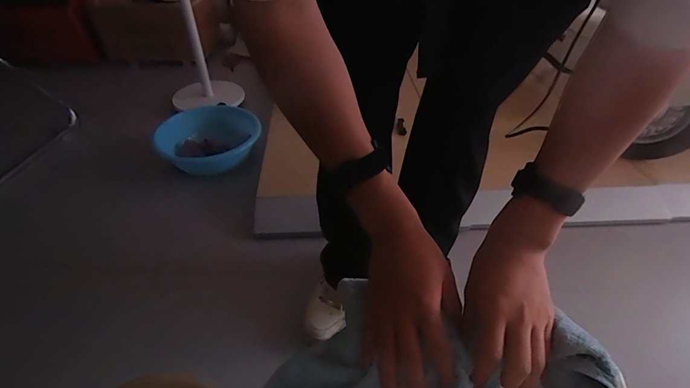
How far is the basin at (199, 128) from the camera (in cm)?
115.9
